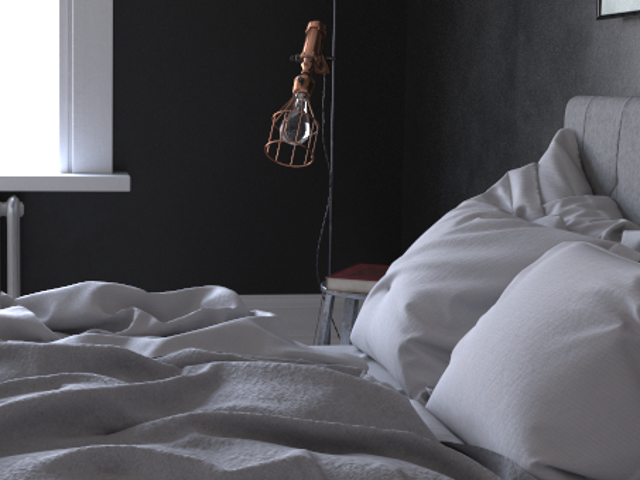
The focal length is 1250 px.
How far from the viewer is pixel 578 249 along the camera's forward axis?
2.60 m

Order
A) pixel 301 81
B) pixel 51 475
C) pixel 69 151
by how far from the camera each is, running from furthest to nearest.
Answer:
1. pixel 69 151
2. pixel 301 81
3. pixel 51 475

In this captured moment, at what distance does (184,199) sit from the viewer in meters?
5.85

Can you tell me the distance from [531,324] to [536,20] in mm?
2193

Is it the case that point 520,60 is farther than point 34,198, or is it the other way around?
point 34,198

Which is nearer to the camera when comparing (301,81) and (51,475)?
(51,475)

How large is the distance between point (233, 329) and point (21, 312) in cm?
56

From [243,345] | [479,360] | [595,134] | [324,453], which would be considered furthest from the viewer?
[595,134]

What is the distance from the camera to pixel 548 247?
9.53ft

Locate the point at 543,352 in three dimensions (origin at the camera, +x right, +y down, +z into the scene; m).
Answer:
(0.40, 0.20, 2.28)

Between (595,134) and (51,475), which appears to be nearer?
(51,475)

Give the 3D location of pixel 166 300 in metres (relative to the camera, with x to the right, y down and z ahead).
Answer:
(-0.38, 0.15, 3.08)

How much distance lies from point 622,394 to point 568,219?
3.46 ft

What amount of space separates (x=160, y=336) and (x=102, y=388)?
646mm

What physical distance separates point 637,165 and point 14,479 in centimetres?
184

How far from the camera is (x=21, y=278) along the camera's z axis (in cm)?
575

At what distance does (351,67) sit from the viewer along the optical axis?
19.5ft

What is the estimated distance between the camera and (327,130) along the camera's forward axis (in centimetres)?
595

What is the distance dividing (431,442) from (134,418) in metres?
0.56

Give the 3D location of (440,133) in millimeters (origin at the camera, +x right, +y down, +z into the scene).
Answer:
(515, -461, 5440)

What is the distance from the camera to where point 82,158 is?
18.4ft

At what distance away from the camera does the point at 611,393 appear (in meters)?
2.18

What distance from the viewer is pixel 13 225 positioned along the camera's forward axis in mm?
5334
